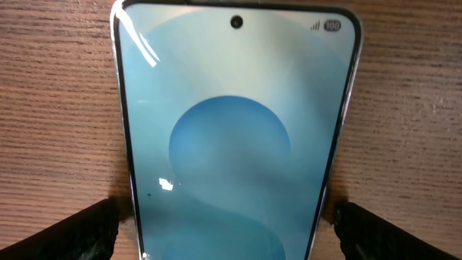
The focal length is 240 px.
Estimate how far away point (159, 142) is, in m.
0.09
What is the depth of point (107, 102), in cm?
8.2
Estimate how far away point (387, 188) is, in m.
0.10
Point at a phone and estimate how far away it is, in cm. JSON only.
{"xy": [236, 69], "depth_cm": 7.6}
